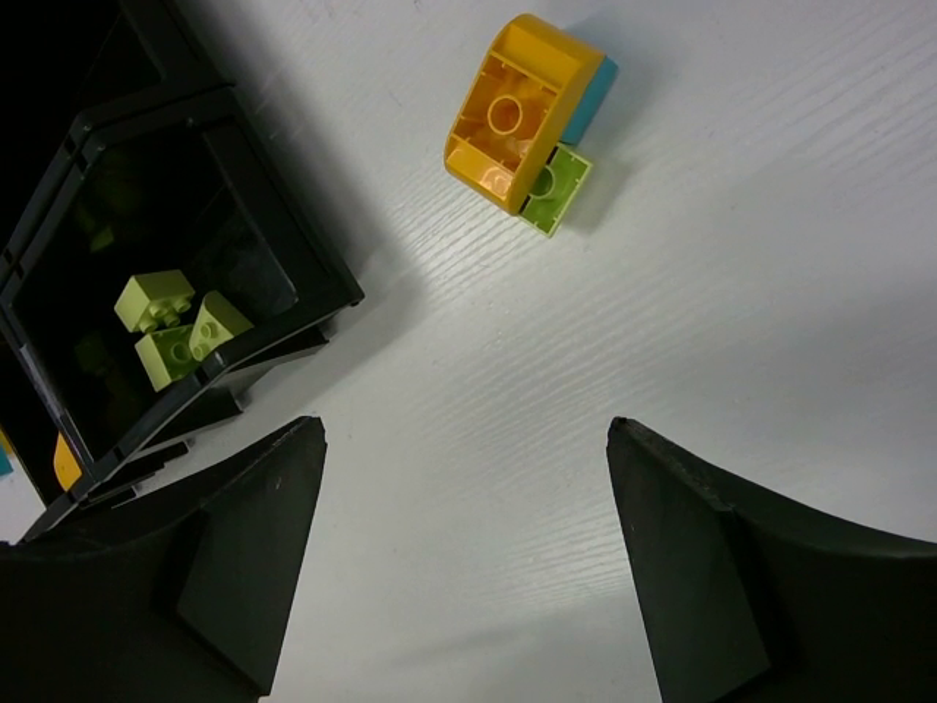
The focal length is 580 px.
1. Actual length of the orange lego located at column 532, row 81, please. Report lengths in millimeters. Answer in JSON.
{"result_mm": 59}
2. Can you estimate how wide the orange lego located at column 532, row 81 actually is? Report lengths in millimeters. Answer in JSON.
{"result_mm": 34}
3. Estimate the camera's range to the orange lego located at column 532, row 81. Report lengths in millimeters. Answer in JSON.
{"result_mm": 191}
